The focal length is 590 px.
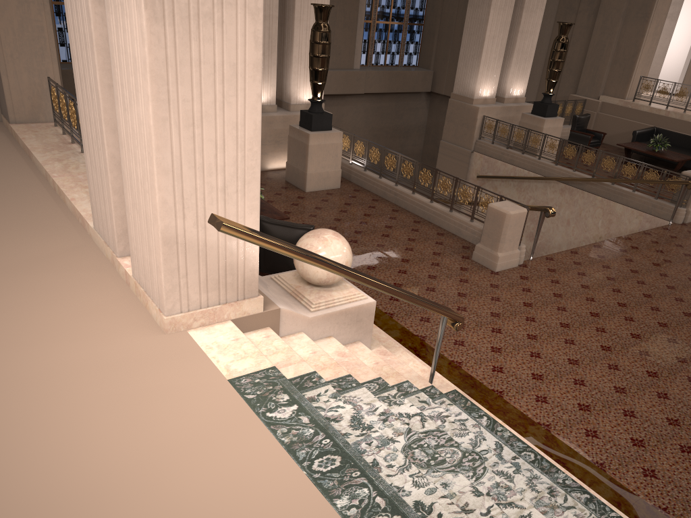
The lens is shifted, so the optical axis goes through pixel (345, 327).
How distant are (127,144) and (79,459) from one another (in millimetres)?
2033

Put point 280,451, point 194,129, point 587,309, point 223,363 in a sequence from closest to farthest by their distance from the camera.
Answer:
1. point 280,451
2. point 194,129
3. point 223,363
4. point 587,309

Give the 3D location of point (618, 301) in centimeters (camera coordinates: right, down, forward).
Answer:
(340, -32, 741)

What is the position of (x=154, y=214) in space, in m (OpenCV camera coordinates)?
(-1.19, -0.70, 3.70)

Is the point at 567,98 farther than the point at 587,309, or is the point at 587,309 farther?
the point at 567,98

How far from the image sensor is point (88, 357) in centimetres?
373

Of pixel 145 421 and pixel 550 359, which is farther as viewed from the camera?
pixel 550 359

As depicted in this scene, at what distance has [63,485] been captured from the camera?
282 cm

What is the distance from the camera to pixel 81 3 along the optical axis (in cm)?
395

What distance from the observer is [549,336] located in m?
6.48

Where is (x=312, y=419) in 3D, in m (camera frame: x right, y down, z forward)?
(-0.19, 0.53, 3.41)

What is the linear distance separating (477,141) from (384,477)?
11877 millimetres

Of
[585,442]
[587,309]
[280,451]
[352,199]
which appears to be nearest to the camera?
[280,451]

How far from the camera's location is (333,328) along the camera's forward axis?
16.2 ft

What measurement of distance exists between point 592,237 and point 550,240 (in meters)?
0.98

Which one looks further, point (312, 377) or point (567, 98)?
point (567, 98)

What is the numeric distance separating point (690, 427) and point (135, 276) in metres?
4.87

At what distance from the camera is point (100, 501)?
9.05 feet

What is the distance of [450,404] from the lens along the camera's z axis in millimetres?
4758

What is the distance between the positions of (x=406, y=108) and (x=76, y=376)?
783 inches

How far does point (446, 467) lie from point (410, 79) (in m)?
19.0

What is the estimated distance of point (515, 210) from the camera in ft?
24.9

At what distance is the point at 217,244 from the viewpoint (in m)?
3.97
